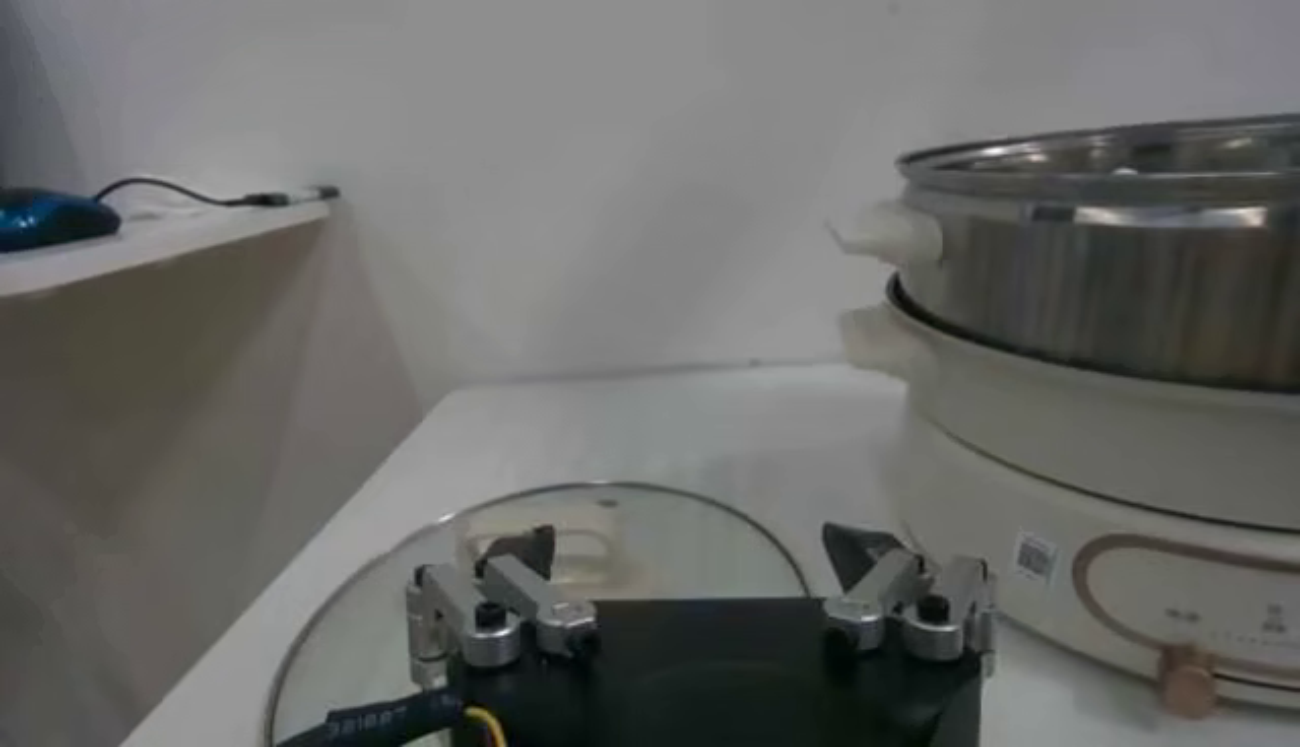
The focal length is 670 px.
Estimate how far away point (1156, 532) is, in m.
0.265
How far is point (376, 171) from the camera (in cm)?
66.8
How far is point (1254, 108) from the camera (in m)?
0.570
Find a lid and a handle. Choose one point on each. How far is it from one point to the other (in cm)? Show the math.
Lid: pixel (653, 542), depth ≈ 42.8 cm
Handle: pixel (896, 234), depth ≈ 31.4 cm
Difference across the image ≈ 20.8 cm
Depth difference = 42.8 − 31.4 = 11.4 cm
Straight-line distance = √(difference across the image² + depth difference²) = √(20.8² + 11.4²) = 23.7 cm
